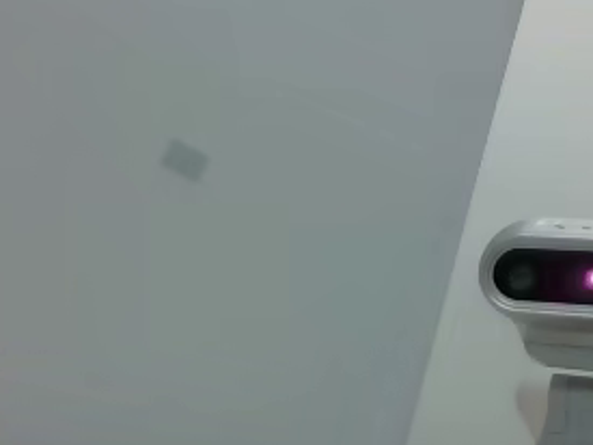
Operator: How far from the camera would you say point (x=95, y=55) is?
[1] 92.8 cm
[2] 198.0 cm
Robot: 1
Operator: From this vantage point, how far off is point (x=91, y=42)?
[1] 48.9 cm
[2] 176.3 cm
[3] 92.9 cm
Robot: 3
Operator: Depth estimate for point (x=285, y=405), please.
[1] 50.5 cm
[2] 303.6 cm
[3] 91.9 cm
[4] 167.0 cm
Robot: 3
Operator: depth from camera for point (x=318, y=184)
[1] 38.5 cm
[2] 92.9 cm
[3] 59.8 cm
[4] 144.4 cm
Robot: 2
